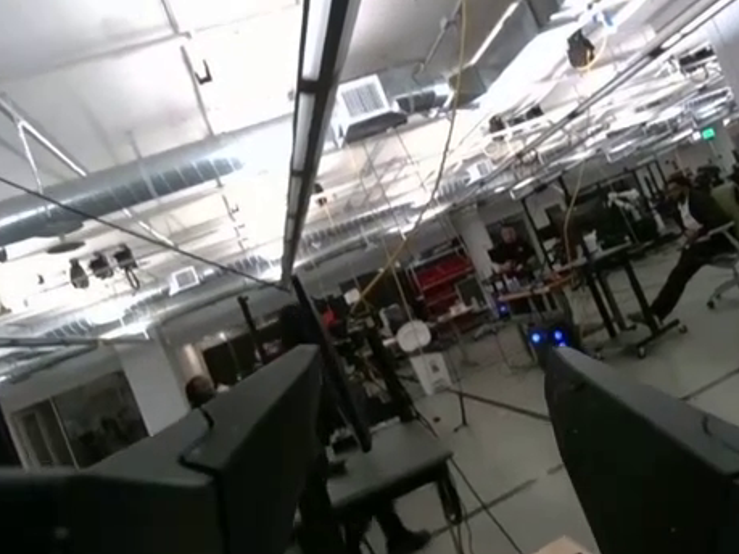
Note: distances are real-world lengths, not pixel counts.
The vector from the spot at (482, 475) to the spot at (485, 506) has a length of 1.5 feet.
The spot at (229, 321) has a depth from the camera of 17.6 feet.
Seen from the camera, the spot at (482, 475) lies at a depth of 12.0 feet.
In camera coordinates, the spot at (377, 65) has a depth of 13.2 feet.
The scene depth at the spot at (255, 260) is 17.3 feet.
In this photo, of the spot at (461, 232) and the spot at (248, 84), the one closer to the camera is the spot at (248, 84).
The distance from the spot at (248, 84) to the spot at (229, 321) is 8.5 feet.
